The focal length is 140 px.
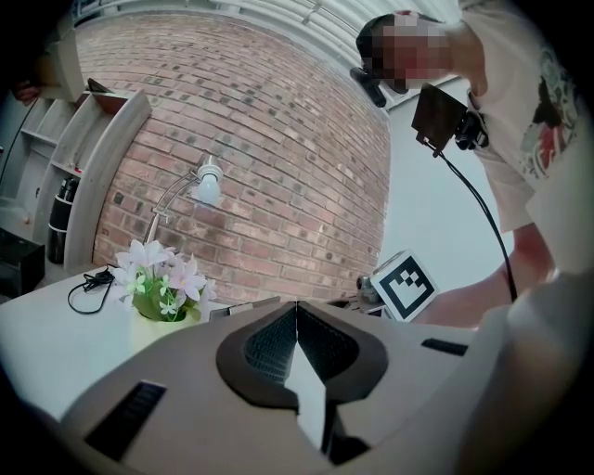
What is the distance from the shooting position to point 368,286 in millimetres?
182

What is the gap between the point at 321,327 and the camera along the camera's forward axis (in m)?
0.076

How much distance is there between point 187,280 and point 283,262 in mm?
391

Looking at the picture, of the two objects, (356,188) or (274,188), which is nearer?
(274,188)

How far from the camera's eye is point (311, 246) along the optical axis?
61.4 centimetres

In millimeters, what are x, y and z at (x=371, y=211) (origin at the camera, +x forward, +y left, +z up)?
(819, -479, 154)

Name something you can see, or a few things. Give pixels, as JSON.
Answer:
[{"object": "pale pot", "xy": [148, 320]}]

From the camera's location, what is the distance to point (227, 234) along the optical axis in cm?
45.7

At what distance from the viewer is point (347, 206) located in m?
0.716

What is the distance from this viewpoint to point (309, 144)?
602 millimetres

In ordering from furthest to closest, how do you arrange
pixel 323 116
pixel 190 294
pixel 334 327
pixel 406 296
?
1. pixel 323 116
2. pixel 190 294
3. pixel 406 296
4. pixel 334 327

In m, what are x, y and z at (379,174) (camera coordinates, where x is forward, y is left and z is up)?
(0.869, -0.591, 0.431)

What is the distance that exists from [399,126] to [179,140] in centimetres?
166.5

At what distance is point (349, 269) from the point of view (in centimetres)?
73.5

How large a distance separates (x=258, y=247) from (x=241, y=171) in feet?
0.950

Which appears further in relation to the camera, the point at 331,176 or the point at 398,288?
the point at 331,176

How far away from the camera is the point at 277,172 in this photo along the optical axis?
53.4cm

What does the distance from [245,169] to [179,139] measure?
0.910ft
